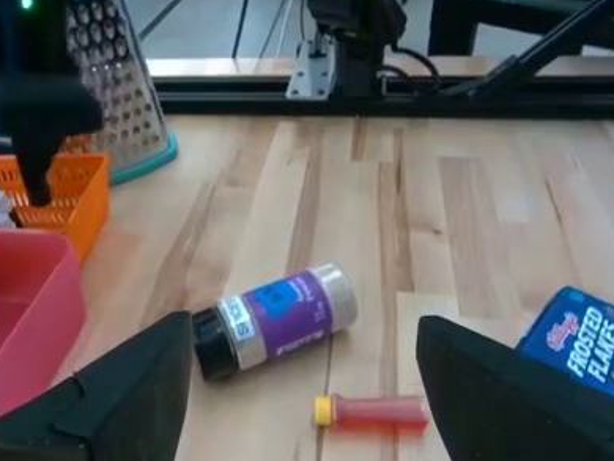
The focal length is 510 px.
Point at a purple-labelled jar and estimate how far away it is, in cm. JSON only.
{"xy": [274, 318], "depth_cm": 32.1}
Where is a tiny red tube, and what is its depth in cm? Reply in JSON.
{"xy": [372, 414], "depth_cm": 29.7}
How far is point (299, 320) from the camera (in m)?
0.326
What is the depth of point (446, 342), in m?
0.092
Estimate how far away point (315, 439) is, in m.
0.301
